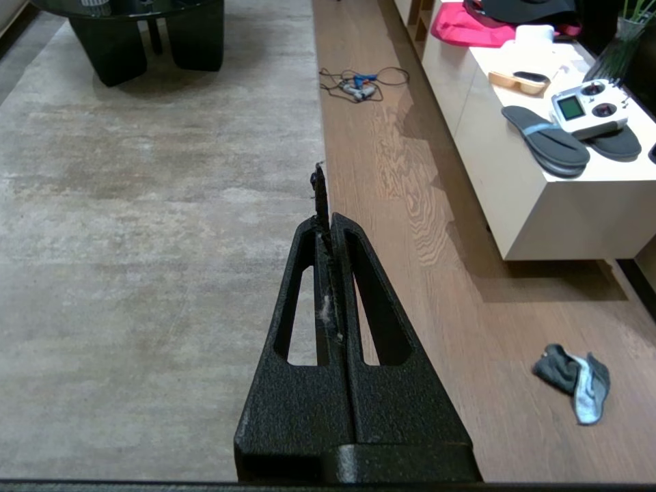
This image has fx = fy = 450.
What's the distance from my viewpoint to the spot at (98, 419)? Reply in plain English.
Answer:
Looks like 1.0 m.
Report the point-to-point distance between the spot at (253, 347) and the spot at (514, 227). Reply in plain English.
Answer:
It comes to 0.8 m.
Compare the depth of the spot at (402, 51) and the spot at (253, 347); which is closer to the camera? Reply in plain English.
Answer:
The spot at (253, 347), I think.
